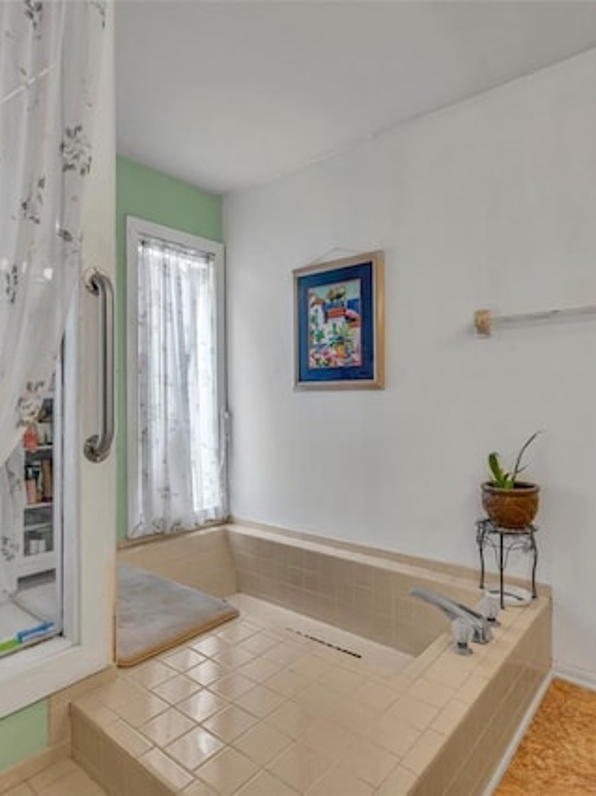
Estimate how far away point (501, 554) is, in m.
1.771
